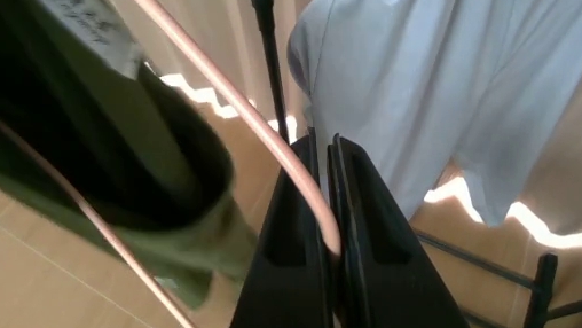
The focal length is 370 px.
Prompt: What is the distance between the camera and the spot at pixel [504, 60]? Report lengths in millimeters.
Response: 449 millimeters

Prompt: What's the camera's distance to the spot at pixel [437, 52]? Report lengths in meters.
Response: 0.380 meters

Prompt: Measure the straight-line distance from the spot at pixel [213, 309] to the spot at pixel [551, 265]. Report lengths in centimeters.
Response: 97.9 centimeters

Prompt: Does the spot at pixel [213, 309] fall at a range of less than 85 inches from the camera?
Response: Yes

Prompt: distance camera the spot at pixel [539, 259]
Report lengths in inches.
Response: 42.4 inches

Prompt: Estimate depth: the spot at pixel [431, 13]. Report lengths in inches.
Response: 13.0 inches

